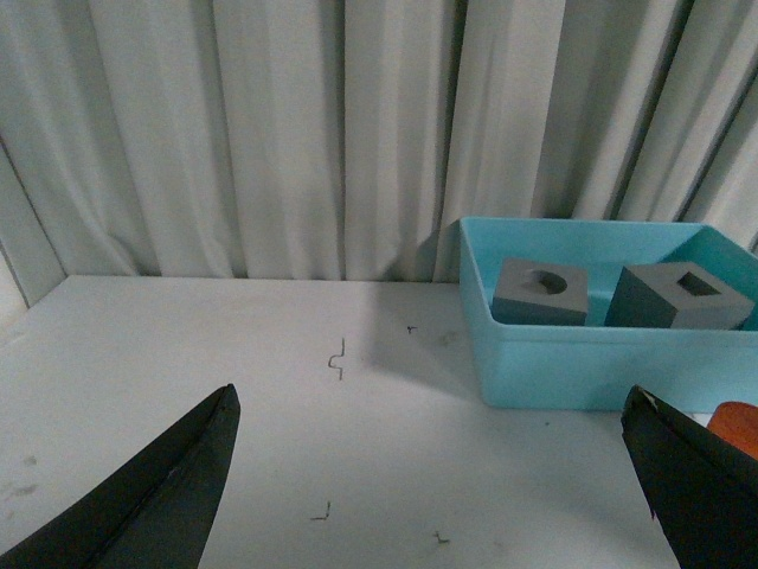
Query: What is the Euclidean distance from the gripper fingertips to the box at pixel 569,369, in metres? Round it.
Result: ~0.36 metres.
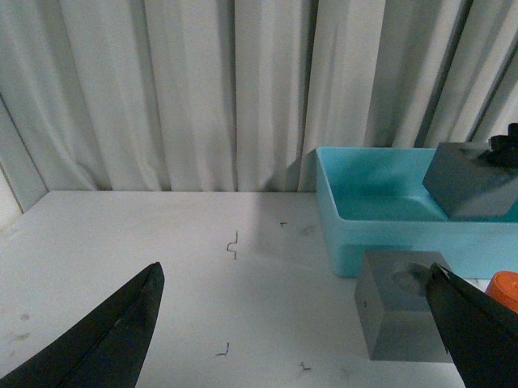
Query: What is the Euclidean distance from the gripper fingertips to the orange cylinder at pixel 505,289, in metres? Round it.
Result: ~0.34 metres.
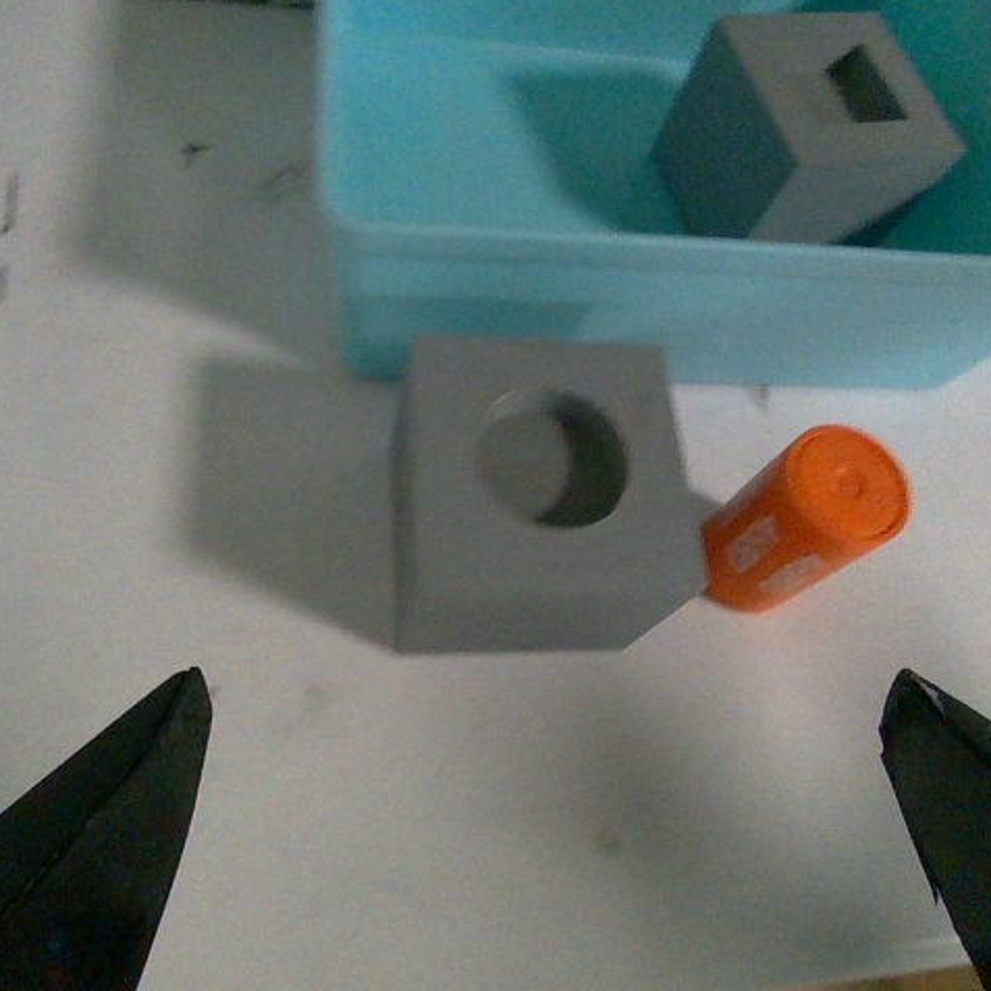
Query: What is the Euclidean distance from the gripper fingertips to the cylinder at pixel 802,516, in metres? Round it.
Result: ~0.20 metres.
